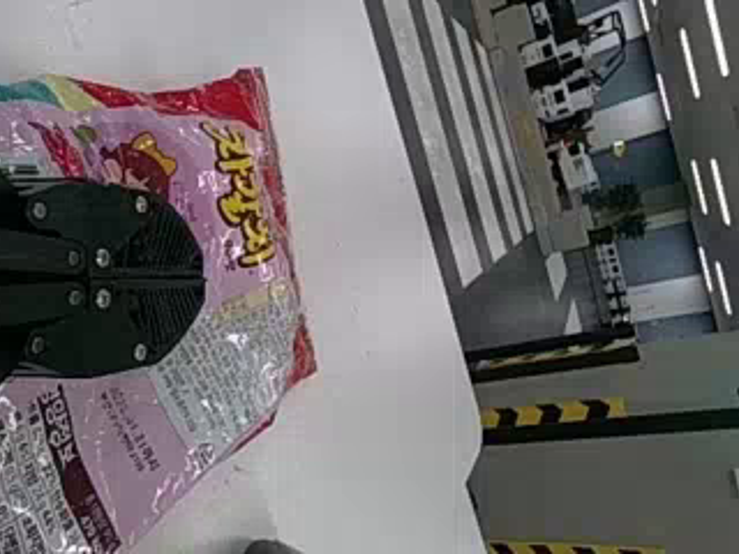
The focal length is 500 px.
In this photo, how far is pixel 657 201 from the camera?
1356.1 cm

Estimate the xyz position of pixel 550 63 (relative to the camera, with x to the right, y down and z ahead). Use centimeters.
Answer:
(303.2, -358.4, 840.5)

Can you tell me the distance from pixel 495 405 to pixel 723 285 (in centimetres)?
1119.2

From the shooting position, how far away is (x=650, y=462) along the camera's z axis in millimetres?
2090

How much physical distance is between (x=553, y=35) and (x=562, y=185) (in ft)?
8.187

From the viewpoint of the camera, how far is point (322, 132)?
0.416m

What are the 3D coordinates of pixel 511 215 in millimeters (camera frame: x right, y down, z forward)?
(1425, -617, 5069)

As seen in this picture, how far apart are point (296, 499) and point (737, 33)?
802.7 centimetres

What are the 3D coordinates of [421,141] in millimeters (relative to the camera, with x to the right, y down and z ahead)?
(318, -832, 3088)

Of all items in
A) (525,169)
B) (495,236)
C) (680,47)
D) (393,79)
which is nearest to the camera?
(393,79)

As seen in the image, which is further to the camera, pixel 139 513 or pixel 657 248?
pixel 657 248

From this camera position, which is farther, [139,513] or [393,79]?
[393,79]

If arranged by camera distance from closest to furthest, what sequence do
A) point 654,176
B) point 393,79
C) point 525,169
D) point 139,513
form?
point 139,513 → point 393,79 → point 525,169 → point 654,176

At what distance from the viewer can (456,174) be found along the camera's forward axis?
3.608 m

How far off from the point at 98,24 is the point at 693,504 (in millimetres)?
2503

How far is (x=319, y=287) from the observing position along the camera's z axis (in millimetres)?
364

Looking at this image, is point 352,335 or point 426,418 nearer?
point 352,335

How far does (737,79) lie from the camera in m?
6.624

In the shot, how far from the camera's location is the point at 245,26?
353mm

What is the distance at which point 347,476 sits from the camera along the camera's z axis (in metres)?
0.344

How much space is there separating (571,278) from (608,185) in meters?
6.820

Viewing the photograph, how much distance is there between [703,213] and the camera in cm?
1177.8

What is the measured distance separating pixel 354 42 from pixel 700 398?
2.175 meters
